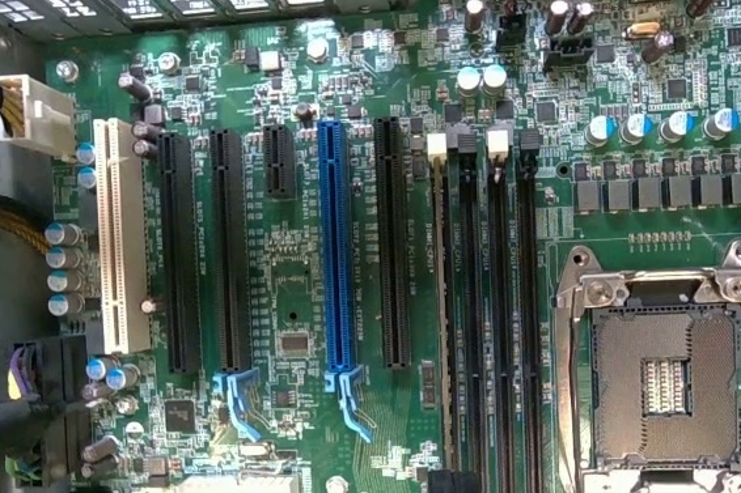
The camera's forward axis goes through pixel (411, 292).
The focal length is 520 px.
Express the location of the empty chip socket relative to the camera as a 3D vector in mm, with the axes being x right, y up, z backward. (93, -28, -184)
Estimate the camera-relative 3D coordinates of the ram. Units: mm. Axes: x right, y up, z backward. (14, -12, -189)
